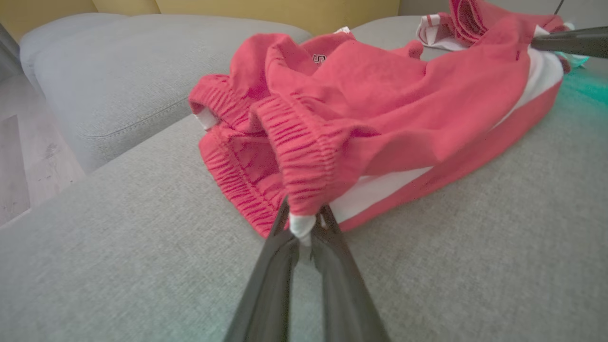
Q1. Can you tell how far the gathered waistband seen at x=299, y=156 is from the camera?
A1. 8.0 centimeters

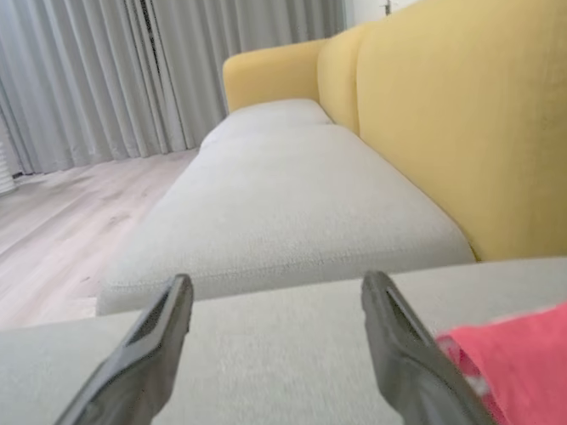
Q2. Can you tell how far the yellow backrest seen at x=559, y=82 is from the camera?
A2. 47.2 centimeters

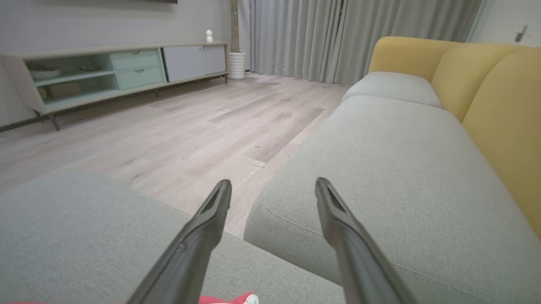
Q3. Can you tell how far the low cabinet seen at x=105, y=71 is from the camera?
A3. 156.7 centimeters

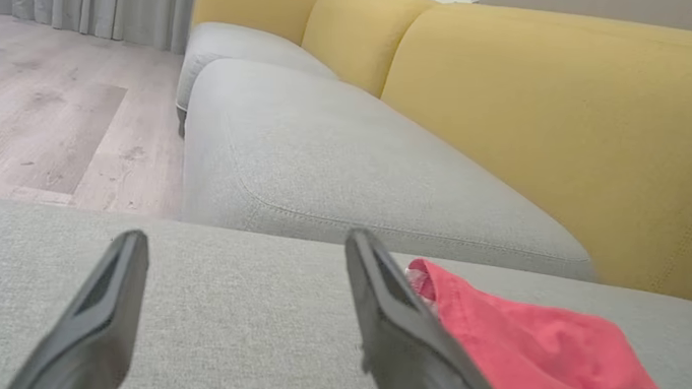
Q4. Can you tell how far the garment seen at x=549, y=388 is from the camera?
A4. 24.8 centimeters

